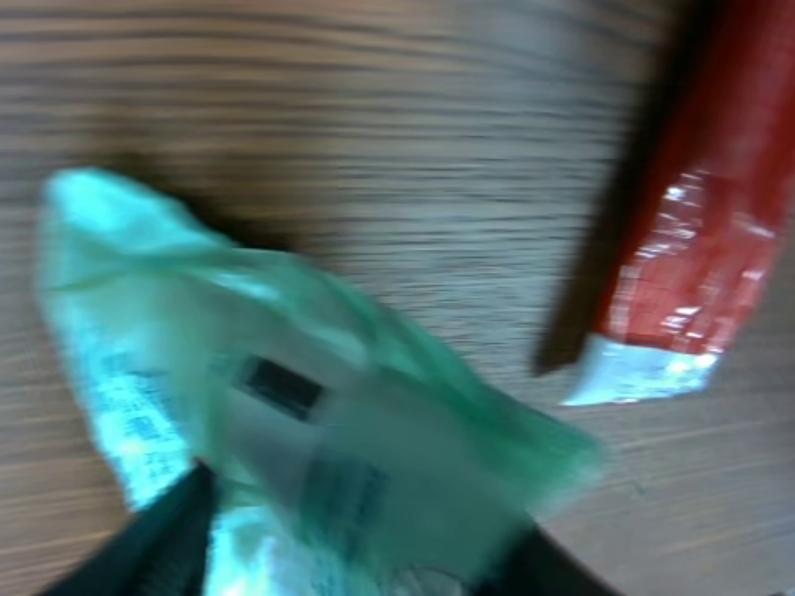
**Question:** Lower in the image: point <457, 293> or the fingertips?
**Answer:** The fingertips are lower in the image.

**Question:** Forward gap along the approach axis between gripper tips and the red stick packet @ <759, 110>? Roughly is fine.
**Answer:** Looks like 2 centimeters.

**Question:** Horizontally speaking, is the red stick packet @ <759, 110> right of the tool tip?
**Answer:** Yes

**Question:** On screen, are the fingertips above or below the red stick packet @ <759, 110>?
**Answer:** In the shot, the fingertips are below the red stick packet @ <759, 110>.

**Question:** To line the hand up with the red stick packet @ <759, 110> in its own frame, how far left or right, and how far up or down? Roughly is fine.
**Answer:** Move the gripper 7 centimeters to the right and 6 centimeters up.

